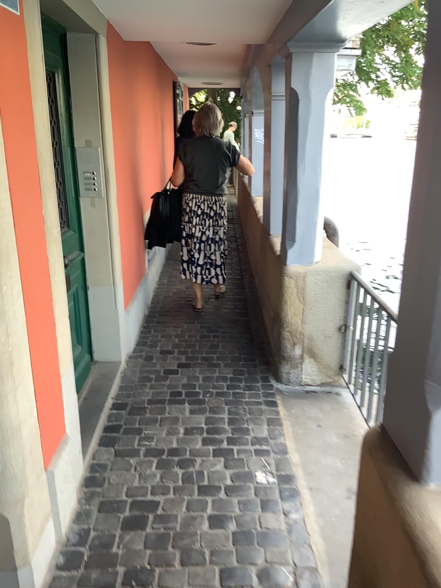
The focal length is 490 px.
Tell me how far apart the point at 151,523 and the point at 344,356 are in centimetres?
143

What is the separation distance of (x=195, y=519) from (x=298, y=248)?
1.50m

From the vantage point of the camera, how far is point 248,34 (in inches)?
119

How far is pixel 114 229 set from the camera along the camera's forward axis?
9.94 ft

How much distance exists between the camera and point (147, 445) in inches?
94.1

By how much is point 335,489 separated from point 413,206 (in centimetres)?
154

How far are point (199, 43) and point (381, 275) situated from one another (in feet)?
6.88

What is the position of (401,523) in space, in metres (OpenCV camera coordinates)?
(0.36, 0.47, 0.97)

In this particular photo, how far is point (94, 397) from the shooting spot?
2754mm

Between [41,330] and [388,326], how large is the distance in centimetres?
144

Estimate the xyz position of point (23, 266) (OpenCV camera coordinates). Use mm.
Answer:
(-589, -63, 1466)

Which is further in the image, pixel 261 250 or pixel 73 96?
pixel 261 250

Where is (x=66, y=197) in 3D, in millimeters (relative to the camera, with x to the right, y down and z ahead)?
(-812, -478, 2596)

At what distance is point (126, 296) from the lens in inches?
133

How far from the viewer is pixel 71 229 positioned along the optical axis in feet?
9.27

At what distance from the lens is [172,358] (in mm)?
3279

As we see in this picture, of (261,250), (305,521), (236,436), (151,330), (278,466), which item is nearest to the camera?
(305,521)

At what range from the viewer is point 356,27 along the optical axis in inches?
80.0

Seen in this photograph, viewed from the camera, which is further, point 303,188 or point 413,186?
point 303,188

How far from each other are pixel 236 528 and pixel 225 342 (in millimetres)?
1731

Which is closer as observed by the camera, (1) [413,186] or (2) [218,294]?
(1) [413,186]

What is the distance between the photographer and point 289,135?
103 inches

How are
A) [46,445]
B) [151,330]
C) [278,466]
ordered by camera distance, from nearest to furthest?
[46,445] → [278,466] → [151,330]
